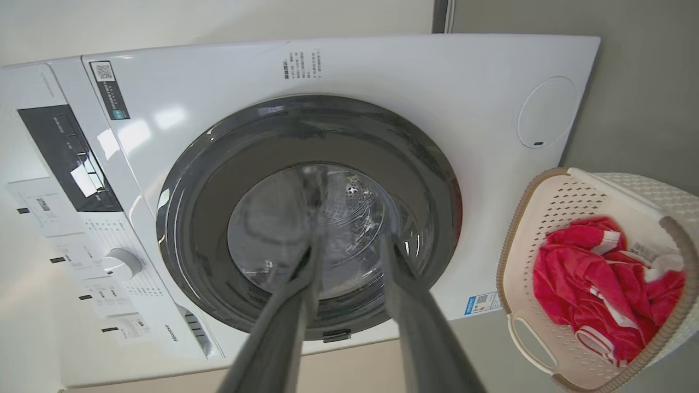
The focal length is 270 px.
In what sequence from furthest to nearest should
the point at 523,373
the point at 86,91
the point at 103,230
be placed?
1. the point at 523,373
2. the point at 103,230
3. the point at 86,91

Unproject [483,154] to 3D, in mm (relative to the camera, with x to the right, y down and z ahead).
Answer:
(223, -106, 448)

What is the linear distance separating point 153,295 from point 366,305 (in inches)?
16.01

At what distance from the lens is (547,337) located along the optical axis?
0.441m

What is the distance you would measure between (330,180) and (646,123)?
45.8cm

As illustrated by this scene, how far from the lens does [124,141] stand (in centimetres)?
35.3

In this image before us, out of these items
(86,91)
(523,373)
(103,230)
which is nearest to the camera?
(86,91)

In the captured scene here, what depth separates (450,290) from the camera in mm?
583

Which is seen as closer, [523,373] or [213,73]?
[213,73]

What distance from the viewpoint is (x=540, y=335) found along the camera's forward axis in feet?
1.458

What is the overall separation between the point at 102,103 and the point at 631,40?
71.4 cm

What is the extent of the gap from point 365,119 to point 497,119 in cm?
22.3

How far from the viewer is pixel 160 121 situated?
34.3 cm

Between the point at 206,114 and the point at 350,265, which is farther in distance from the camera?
the point at 350,265

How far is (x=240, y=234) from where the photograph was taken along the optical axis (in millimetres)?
458

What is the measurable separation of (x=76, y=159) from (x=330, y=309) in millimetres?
495

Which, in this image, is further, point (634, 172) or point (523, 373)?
point (523, 373)

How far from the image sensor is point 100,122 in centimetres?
33.9

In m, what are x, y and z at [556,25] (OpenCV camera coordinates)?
(0.368, -0.343, 0.461)

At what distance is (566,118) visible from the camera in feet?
1.440

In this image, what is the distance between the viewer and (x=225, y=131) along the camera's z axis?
34.3 centimetres

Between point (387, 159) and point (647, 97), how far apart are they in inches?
14.43

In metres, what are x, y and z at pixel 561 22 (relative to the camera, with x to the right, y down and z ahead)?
(0.369, -0.342, 0.451)
